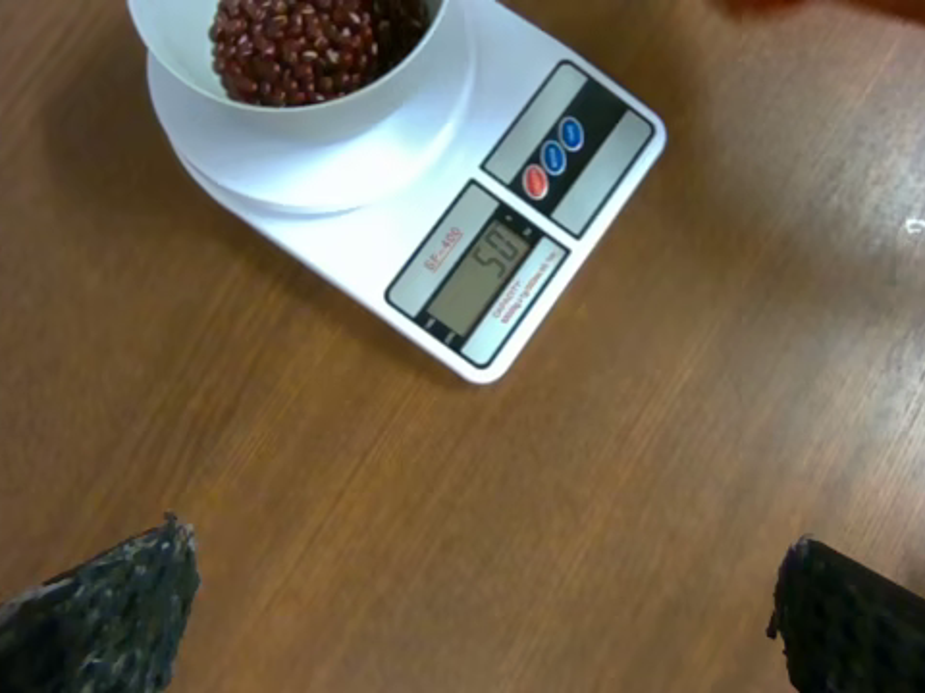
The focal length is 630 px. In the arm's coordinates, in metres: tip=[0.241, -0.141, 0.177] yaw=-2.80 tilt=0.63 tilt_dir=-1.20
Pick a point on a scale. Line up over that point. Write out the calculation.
Scale: at (446, 212)
Where the gripper would land: (503, 497)
Error right in the picture: about -0.026 m
Error up in the picture: about 0.125 m
Picture right, in the arm's axes = (cos(yaw), sin(yaw)) = (cos(-2.80), sin(-2.80)) = (-0.942, -0.335)
Picture up, in the arm's axes = (-sin(yaw), cos(yaw)) = (0.335, -0.942)
Move = error right * picture right + error up * picture up = -0.026 * (-0.942, -0.335) + 0.125 * (0.335, -0.942) = (0.066, -0.109) m
New position = tip + move = (0.241, -0.141) + (0.066, -0.109) = (0.307, -0.250) m
Distance to move = sqrt(0.066^2 + (-0.109)^2) = 0.127 m
Lined up to begin with (within 0.02 m)? 0.127 >= 0.02, so no
